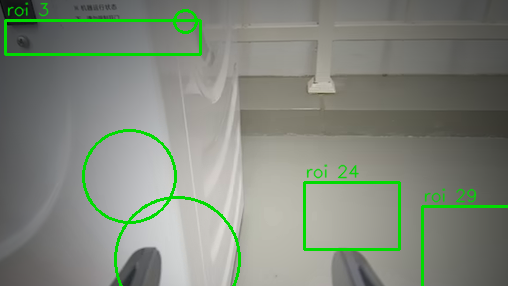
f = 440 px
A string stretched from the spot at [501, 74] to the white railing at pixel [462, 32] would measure 23.9 centimetres.
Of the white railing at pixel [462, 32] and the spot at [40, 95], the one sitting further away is the white railing at pixel [462, 32].
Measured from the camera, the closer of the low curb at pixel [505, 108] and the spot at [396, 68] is the low curb at pixel [505, 108].
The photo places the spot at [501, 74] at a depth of 129.7 centimetres.
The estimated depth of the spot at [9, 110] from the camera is 33.5 centimetres.
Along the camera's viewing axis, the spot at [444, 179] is 95.3 centimetres out.
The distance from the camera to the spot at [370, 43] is 127.2 centimetres.
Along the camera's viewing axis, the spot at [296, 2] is 119.4 centimetres out.
